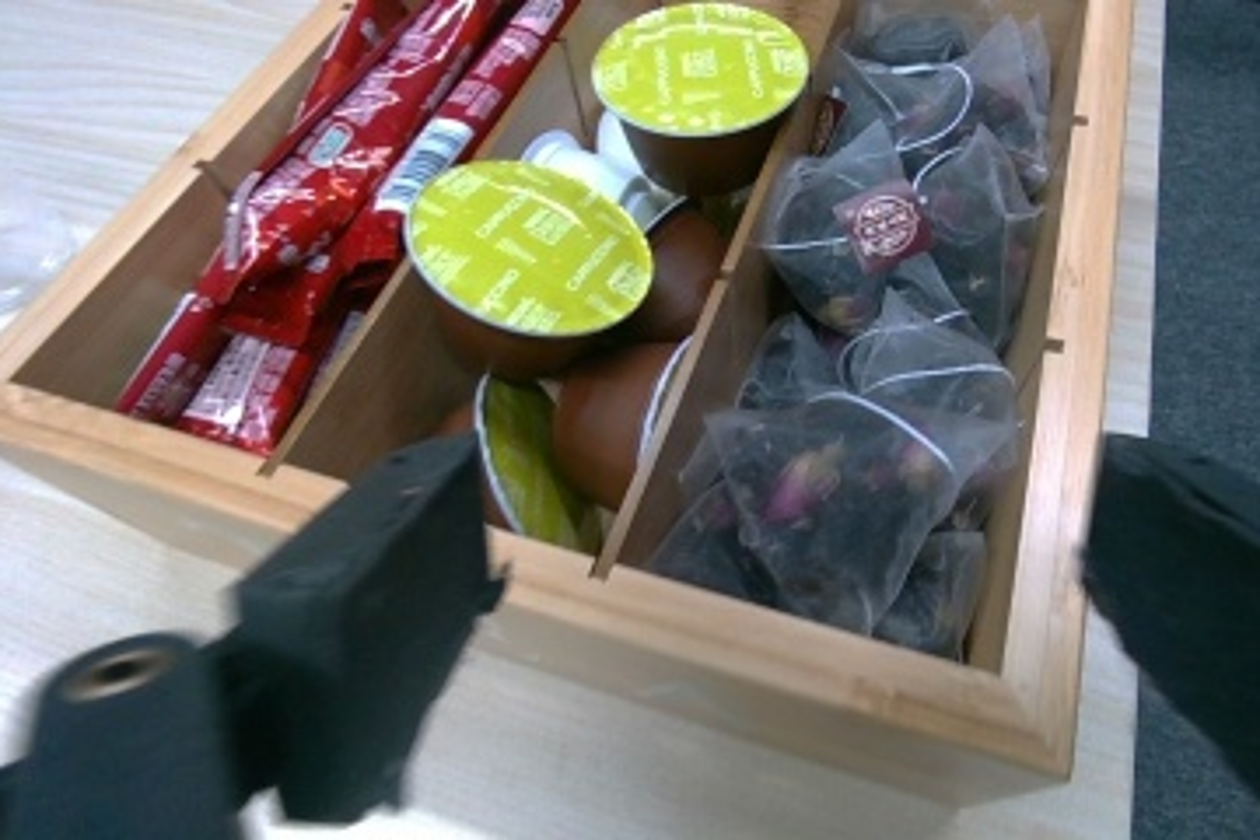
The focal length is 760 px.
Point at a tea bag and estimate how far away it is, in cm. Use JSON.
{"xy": [981, 211], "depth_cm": 18.2}
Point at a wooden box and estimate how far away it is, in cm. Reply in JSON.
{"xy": [953, 729], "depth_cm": 11.7}
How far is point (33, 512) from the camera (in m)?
0.229
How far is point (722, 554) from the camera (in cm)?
15.7
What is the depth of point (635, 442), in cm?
16.7
